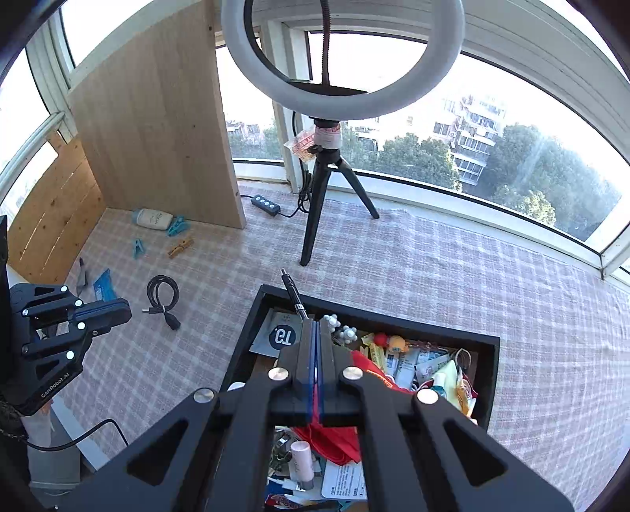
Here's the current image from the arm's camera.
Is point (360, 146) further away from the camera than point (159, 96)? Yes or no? yes
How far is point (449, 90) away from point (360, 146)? They're about 20.2 cm apart.
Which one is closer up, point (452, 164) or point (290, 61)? Pretty sure it's point (290, 61).
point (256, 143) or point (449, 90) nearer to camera Point (449, 90) is closer to the camera.
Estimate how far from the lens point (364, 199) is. It's roughly 38.1 cm from the lens.
